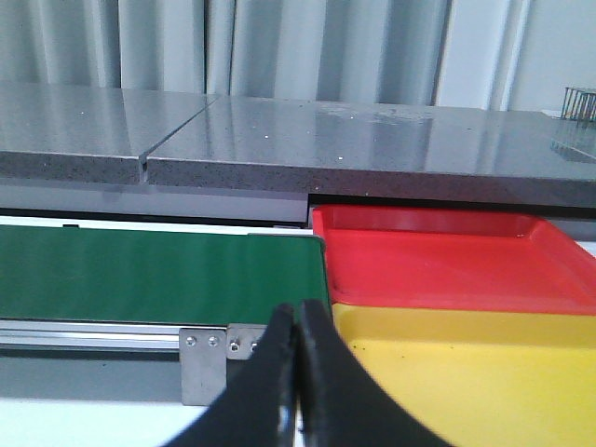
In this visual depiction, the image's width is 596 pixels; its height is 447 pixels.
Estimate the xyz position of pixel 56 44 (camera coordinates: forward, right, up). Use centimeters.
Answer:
(116.5, -60.1, 42.4)

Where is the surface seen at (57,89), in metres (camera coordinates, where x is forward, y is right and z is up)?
(1.095, -0.563, 0.291)

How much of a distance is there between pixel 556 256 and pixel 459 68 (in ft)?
2.371

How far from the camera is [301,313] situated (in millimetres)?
106

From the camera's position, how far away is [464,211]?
0.637 m

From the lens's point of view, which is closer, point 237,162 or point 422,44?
point 237,162

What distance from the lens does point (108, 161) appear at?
0.605m

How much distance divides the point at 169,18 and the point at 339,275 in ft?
2.901

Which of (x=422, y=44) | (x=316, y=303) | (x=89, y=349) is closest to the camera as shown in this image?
(x=316, y=303)

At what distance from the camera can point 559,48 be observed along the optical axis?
1128 mm

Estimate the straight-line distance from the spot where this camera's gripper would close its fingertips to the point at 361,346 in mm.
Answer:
316

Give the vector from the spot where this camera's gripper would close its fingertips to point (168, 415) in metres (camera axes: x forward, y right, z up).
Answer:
(0.222, -0.096, -0.117)

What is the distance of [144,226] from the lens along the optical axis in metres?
0.630

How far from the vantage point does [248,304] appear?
35.0cm

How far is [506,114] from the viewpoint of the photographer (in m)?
1.106

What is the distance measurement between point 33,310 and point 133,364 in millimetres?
95

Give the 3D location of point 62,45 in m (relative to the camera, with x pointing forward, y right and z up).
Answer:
(1.169, -0.587, 0.423)

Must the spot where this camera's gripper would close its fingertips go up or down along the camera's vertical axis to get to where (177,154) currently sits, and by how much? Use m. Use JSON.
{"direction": "up", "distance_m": 0.112}

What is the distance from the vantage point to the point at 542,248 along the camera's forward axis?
60.6cm

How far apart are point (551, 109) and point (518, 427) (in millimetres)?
1064

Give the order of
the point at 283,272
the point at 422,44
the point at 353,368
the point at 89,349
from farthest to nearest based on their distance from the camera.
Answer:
the point at 422,44, the point at 283,272, the point at 89,349, the point at 353,368

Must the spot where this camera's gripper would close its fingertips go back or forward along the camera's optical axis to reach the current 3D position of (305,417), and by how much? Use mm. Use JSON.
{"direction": "back", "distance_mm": 26}

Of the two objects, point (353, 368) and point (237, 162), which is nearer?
point (353, 368)

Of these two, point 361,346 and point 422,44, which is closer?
point 361,346

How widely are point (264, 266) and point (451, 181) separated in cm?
32.3

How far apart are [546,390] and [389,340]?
0.421 feet

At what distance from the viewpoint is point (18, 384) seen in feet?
1.181
